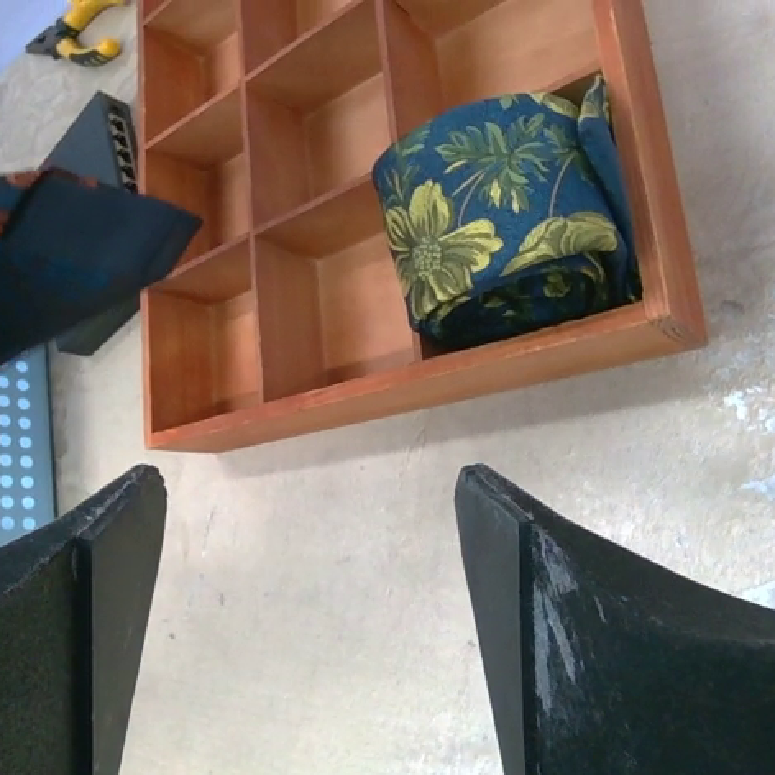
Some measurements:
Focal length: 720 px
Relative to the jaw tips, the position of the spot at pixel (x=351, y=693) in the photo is lower.
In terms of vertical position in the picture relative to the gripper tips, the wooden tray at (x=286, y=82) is further up.
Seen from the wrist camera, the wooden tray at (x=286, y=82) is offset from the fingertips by 0.5 in to the left.
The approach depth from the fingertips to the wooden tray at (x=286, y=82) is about 10.4 in.
